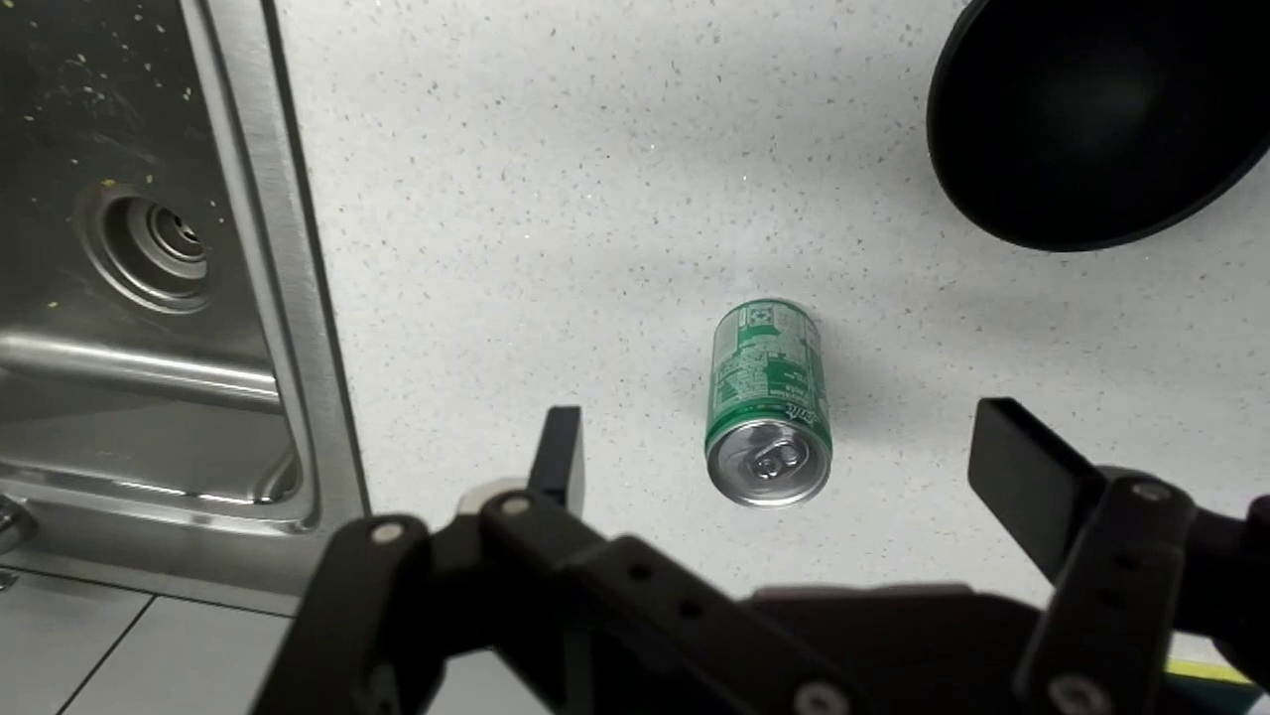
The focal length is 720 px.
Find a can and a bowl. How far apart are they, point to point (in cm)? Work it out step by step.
Can: at (769, 396), depth: about 31.8 cm
Bowl: at (1092, 120), depth: about 30.5 cm
Difference across the image: about 17.8 cm
Depth difference = 31.8 - 30.5 = 1.3 cm
Total distance = sqrt(difference across the image^2 + depth difference^2) = sqrt(17.8^2 + 1.3^2) = 17.8 cm
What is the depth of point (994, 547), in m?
0.472
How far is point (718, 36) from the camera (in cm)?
31.9
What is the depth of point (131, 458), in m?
0.583
